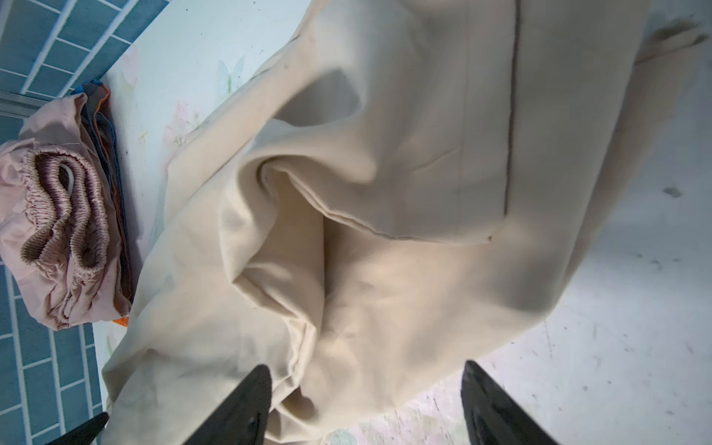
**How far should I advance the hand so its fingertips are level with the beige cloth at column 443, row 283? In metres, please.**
0.053 metres

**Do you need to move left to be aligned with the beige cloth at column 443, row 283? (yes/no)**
No

